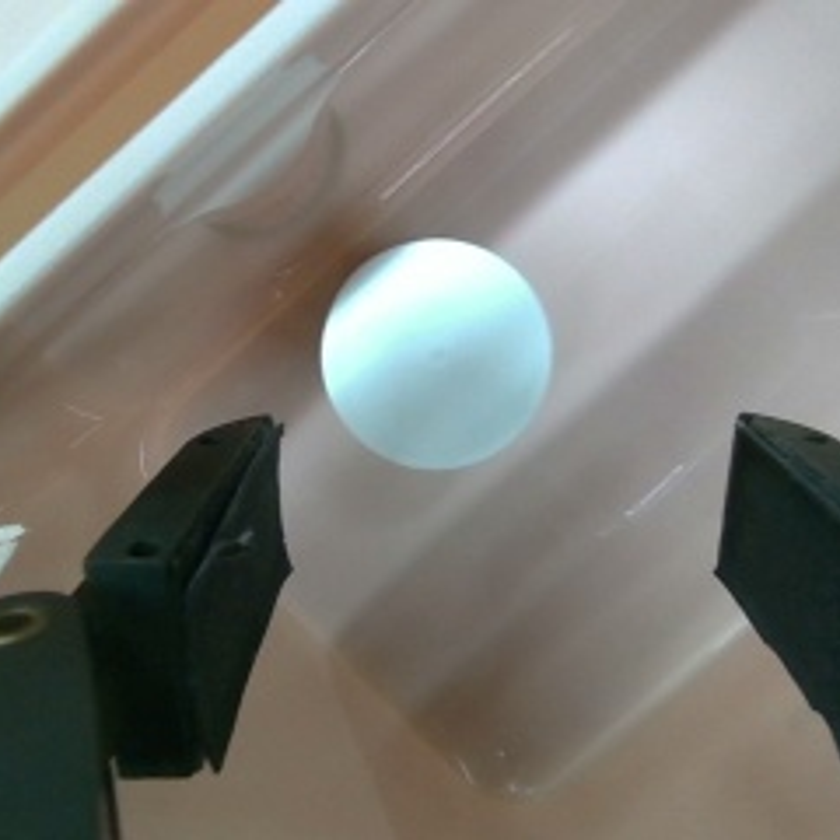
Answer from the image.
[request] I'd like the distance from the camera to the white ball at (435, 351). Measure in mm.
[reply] 132 mm
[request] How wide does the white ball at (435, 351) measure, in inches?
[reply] 1.6 in
